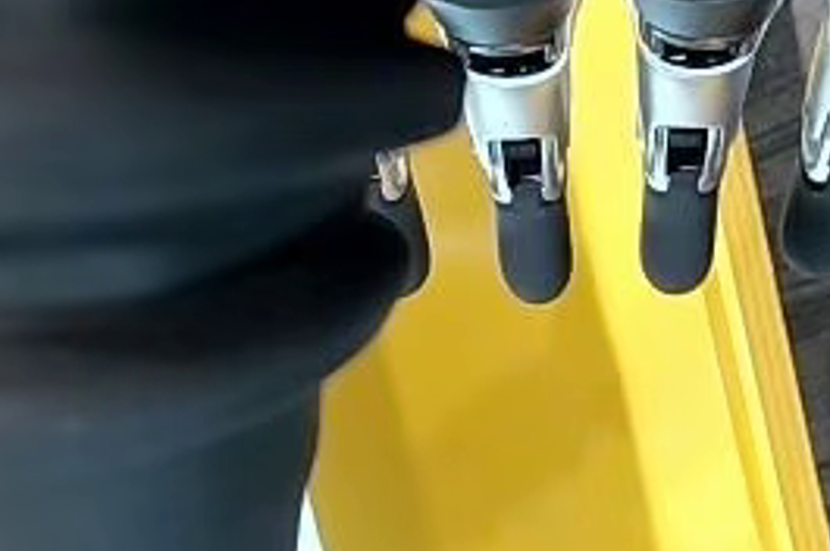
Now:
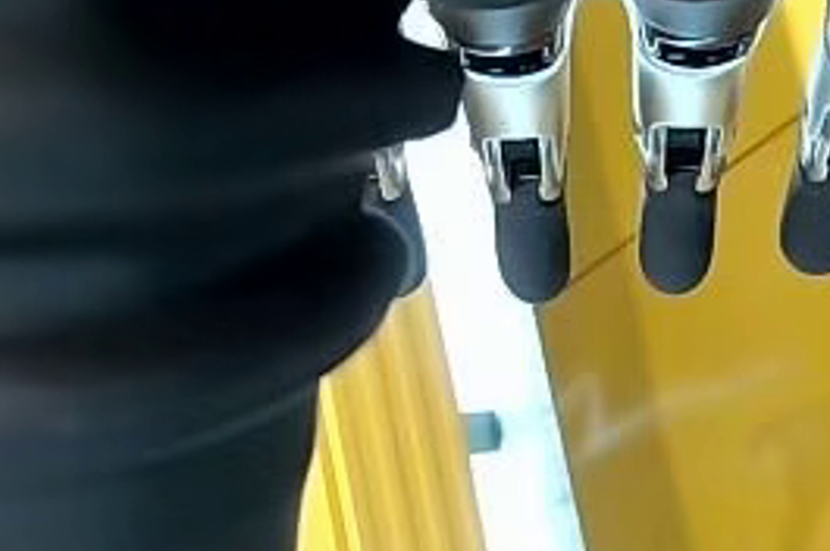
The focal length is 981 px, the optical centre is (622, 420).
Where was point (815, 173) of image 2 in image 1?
on the gripper
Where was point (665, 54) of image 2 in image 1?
on the gripper
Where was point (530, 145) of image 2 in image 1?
on the gripper
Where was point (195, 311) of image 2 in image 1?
on the gripper
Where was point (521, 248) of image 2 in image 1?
on the gripper
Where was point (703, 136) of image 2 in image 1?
on the gripper
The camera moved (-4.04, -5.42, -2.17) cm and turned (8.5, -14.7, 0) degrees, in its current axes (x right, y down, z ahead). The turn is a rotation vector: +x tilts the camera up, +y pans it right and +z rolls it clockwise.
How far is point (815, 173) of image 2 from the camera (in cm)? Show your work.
In image 1: it moves with the camera, so can't triangulate
Estimated depth ≈ 14.9 cm
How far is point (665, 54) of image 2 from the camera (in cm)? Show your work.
In image 1: it moves with the camera, so can't triangulate
Estimated depth ≈ 14.0 cm
